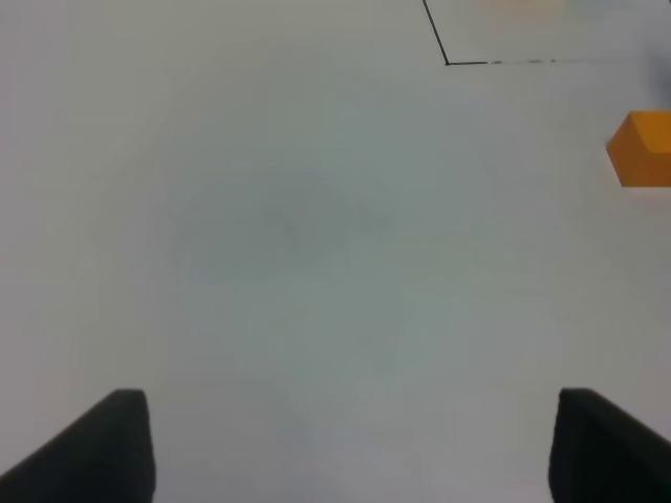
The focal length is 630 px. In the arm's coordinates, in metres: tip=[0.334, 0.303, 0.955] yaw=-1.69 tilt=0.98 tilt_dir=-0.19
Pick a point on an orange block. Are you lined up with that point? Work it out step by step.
Orange block: pixel (640, 149)
Where the gripper would land if it went straight down: below the picture
Gap right in the picture ~ 0.220 m
Gap up in the picture ~ 0.254 m
Picture right, in the arm's axes = (cos(yaw), sin(yaw)) = (cos(-1.69), sin(-1.69)) = (-0.119, -0.993)
Picture up, in the arm's axes = (-sin(yaw), cos(yaw)) = (0.993, -0.119)
Move = gap right * picture right + gap up * picture up = 0.220 * (-0.119, -0.993) + 0.254 * (0.993, -0.119) = (0.226, -0.249) m
Goal = tip + move = (0.334, 0.303) + (0.226, -0.249) = (0.560, 0.054) m
Length of the move = sqrt(0.226**2 + (-0.249)**2) = 0.336 m
Lined up (within 0.02 m)? 0.336 >= 0.02, so no
